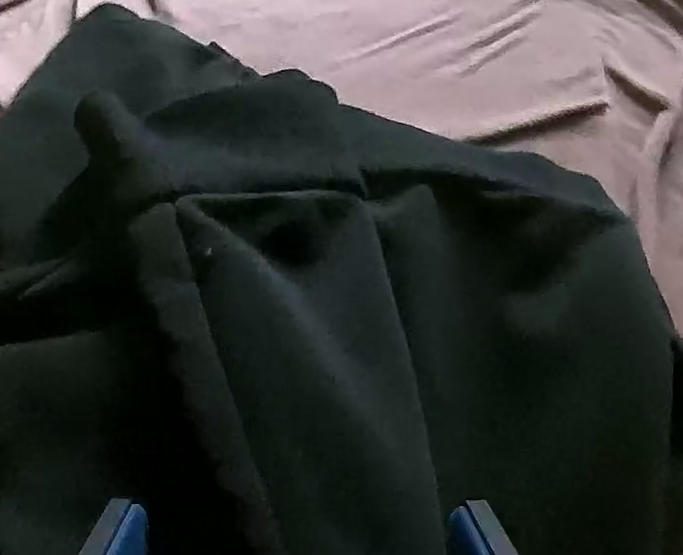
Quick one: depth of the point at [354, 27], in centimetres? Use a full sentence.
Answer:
Along the camera's viewing axis, the point at [354, 27] is 35.6 cm out.
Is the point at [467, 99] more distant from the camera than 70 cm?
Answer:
No
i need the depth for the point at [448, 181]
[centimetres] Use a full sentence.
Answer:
In camera coordinates, the point at [448, 181] has a depth of 20.0 cm.
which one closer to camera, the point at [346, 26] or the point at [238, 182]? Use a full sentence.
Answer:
Between the point at [346, 26] and the point at [238, 182], the one that comes first in depth is the point at [238, 182].
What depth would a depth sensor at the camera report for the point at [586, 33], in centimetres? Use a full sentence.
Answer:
The distance from the camera to the point at [586, 33] comes out to 35.1 cm.
